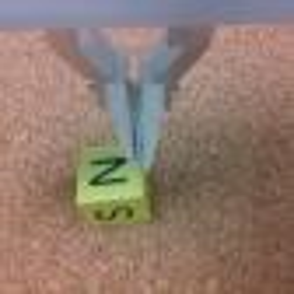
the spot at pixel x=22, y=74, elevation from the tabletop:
0 mm
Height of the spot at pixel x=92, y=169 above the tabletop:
35 mm
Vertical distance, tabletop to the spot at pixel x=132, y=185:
35 mm
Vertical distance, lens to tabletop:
201 mm
